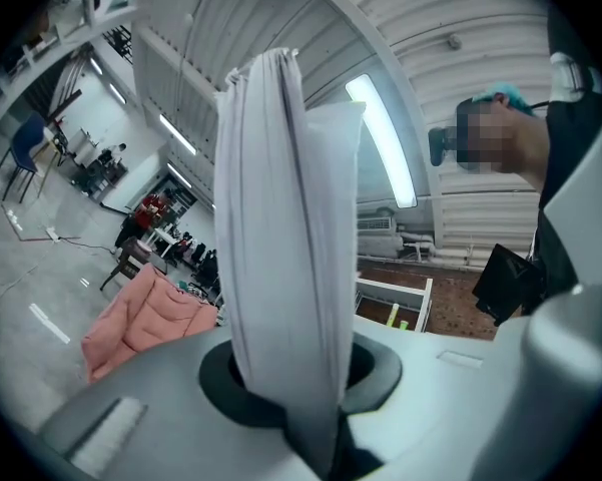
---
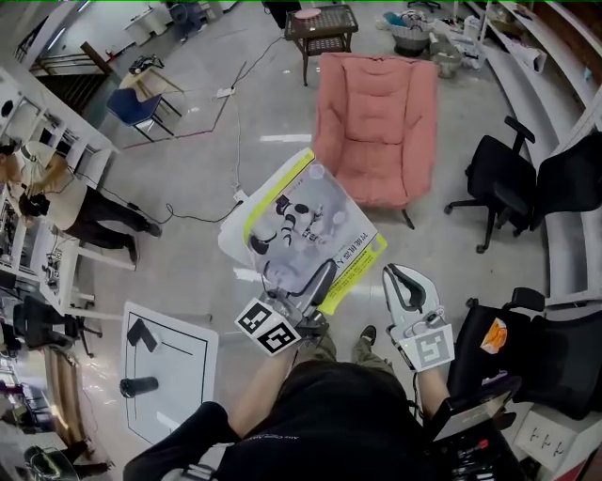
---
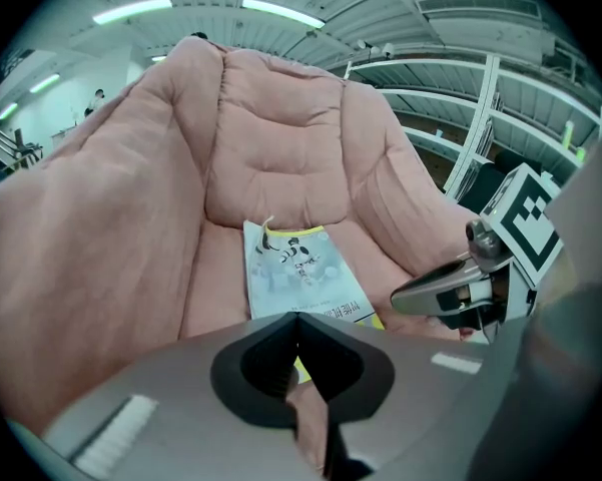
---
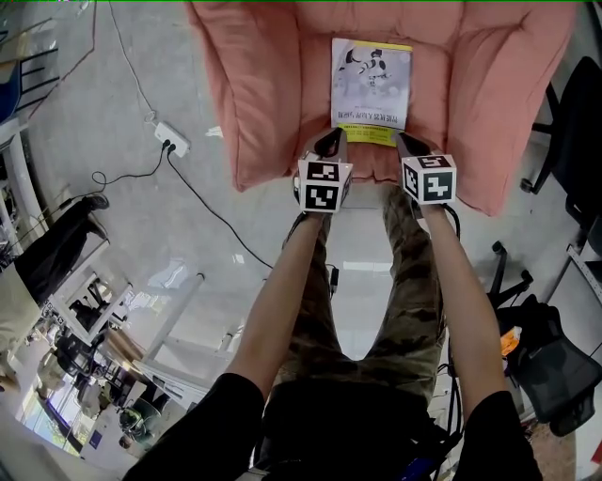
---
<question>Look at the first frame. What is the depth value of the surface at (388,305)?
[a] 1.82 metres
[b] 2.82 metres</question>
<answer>a</answer>
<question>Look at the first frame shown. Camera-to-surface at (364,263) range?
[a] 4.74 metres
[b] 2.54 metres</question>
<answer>b</answer>
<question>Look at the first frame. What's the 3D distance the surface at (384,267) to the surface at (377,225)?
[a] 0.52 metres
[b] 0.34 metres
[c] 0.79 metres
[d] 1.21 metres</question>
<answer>c</answer>
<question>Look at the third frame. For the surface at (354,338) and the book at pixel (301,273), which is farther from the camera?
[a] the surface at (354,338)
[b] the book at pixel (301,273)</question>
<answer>b</answer>
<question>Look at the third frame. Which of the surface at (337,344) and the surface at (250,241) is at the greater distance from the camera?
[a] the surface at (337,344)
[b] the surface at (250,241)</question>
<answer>b</answer>
